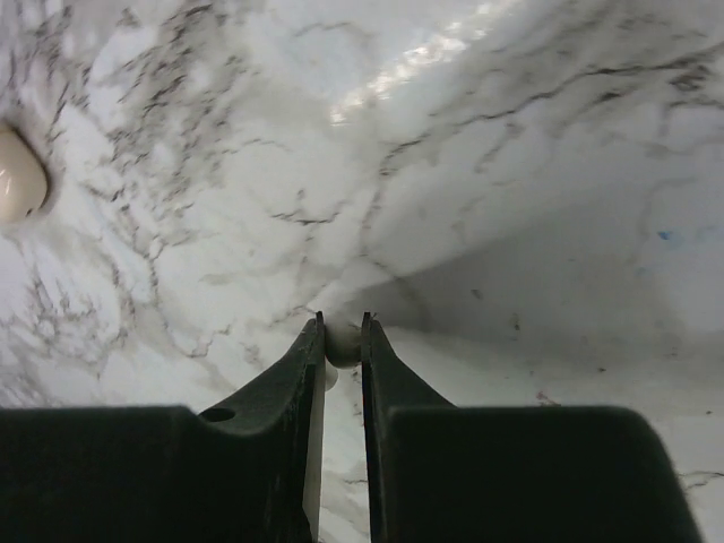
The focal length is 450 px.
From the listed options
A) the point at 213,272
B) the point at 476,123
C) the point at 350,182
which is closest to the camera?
the point at 476,123

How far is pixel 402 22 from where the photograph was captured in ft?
0.34

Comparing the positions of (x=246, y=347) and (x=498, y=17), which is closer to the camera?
(x=498, y=17)

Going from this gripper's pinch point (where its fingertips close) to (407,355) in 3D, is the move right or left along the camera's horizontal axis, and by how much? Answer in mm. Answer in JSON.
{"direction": "right", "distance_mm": 21}

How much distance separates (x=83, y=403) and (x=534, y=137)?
0.43 meters

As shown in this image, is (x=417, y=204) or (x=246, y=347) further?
(x=246, y=347)

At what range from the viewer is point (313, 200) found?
0.474 feet

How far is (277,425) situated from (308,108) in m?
0.09

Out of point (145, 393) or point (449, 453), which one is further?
point (145, 393)

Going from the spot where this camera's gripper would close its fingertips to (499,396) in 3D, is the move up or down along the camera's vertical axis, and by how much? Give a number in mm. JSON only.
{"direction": "down", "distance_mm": 21}

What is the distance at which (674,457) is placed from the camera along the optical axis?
12.6 cm

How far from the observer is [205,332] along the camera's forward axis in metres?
0.22

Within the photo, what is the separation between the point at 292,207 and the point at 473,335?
7.3 cm

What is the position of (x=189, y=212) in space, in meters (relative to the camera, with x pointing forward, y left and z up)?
(0.179, 0.071, 0.025)

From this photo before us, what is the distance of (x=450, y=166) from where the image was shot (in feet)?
0.38

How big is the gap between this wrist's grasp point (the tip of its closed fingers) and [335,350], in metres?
0.01

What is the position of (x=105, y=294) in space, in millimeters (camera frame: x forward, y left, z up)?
(255, 150, -12)

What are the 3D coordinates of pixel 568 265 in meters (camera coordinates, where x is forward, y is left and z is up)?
(0.114, -0.052, 0.002)

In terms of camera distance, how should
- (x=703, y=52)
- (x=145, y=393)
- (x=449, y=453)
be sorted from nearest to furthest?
(x=449, y=453), (x=703, y=52), (x=145, y=393)

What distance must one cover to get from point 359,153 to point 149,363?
8.47 inches

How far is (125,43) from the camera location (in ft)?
0.49

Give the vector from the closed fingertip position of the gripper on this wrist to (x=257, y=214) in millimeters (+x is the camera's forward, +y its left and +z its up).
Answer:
(11, 33, 41)

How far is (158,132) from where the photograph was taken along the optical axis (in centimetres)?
16.5

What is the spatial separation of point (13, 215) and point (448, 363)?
0.22 meters

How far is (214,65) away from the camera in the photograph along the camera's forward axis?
137 mm

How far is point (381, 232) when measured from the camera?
138mm
